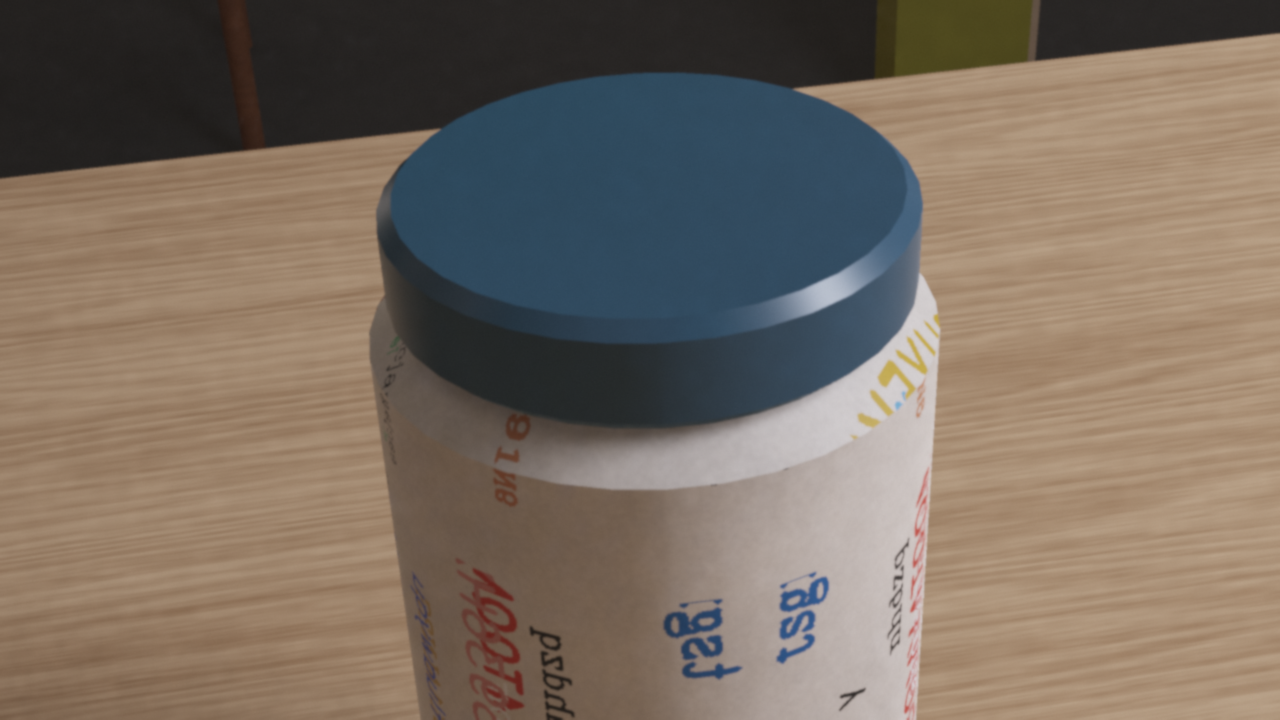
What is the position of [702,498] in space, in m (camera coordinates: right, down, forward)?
(0.007, 0.016, 0.213)

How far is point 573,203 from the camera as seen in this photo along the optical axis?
0.227 metres

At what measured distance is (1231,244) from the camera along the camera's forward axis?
1.613ft

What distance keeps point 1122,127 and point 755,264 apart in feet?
1.203

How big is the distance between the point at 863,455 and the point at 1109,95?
380 mm

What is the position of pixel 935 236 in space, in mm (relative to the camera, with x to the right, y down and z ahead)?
(80, -33, 501)

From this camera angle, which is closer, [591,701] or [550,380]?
[550,380]

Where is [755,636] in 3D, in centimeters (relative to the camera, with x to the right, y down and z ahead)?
(1.4, 3.4, 22.6)

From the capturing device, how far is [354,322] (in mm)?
475

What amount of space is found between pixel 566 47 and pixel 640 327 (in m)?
2.438

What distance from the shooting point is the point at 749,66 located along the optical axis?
2525mm

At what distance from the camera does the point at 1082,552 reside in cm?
38.8

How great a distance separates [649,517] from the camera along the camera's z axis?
0.214m

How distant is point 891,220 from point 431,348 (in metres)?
0.057

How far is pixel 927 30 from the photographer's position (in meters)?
2.287

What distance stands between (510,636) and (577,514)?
0.96 inches

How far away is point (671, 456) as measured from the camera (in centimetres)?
21.2

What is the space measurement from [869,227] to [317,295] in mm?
290

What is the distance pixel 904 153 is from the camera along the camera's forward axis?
0.542 metres
